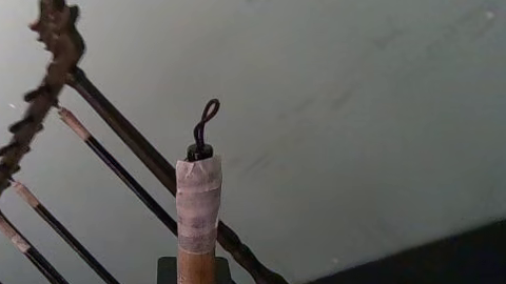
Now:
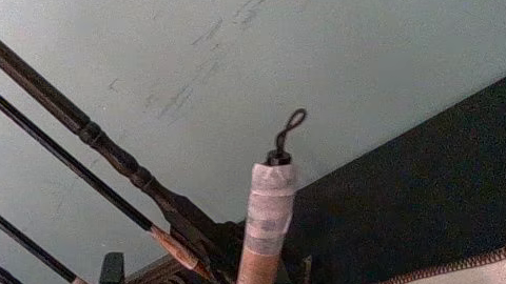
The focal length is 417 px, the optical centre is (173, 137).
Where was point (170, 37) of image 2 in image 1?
[262, 107]
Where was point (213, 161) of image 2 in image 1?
[290, 222]
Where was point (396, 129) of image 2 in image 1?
[486, 217]
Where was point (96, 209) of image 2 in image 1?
[166, 250]
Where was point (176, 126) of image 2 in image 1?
[257, 186]
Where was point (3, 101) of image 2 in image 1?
[128, 175]
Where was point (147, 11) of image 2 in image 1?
[242, 82]
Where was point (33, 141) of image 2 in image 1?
[115, 182]
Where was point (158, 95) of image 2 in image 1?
[243, 156]
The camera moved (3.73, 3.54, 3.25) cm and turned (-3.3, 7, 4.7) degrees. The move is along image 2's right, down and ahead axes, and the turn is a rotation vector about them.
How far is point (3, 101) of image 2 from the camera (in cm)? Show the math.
In image 1: (128, 175)
Lens distortion: small
With the camera's turn undone = (128, 175) rotated by (3.3, -7, -4.7) degrees = (78, 157)
Disparity in x = 78 − 3 = 75 px
Pixels from centre = 78 − 173 = -95 px
Depth = (focal length × move right − pixels from centre × move ahead) / disparity = (417 × 3.73 − (-95) × 3.25) / 75 = (1555.41 − (-308.75)) / 75 = 1864.16 / 75 = 24.9 cm
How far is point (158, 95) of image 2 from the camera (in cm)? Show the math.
In image 1: (243, 156)
Lens distortion: small
With the camera's turn undone = (243, 156) rotated by (3.3, -7, -4.7) degrees = (192, 128)
Disparity in x = 192 − 158 = 34 px
Pixels from centre = 192 − 173 = 19 px
Depth = (focal length × move right − pixels from centre × move ahead) / disparity = (417 × 3.73 − 19 × 3.25) / 34 = (1555.41 − 61.75) / 34 = 1493.66 / 34 = 43.9 cm
